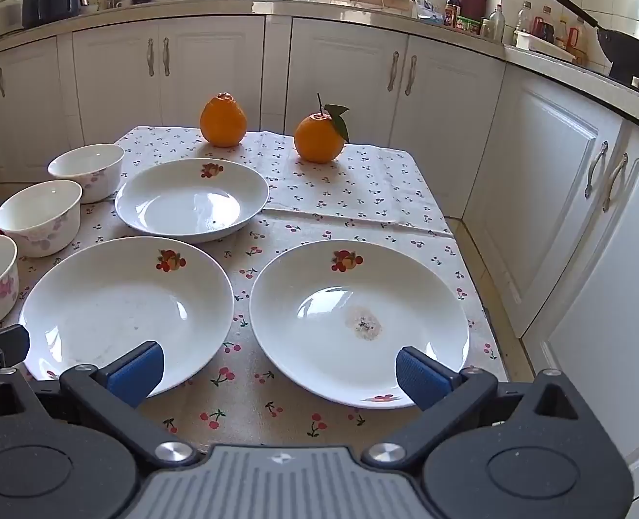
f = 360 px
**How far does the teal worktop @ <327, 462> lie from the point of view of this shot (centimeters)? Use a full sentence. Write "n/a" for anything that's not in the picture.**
n/a

